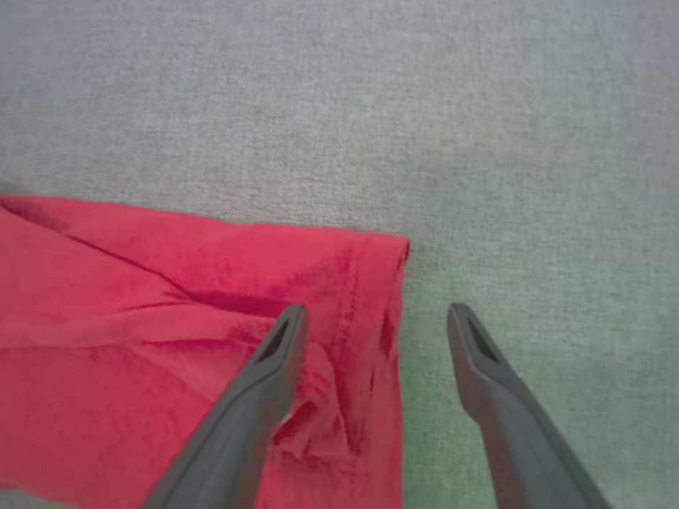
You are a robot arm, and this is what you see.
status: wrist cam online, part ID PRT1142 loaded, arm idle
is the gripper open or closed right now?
Open
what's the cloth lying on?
The cloth is lying on a plain grey-green surface.
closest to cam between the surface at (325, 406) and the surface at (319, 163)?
The surface at (325, 406)
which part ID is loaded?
The loaded part ID is PRT1142.
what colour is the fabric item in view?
Red
